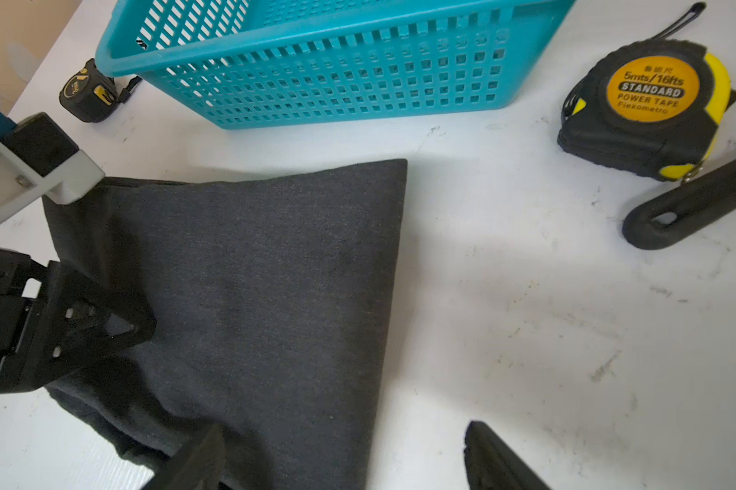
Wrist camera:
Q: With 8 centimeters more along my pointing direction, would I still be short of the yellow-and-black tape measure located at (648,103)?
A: Yep.
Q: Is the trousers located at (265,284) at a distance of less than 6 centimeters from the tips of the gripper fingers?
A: Nope.
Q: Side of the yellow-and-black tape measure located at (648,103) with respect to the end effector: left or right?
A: Right.
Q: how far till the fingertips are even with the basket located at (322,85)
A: Around 7.6 inches.
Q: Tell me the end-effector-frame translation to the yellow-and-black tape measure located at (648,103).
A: 7.0 inches to the right, 3.4 inches up, 5.2 inches forward.
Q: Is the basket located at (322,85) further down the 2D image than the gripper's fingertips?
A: Nope.
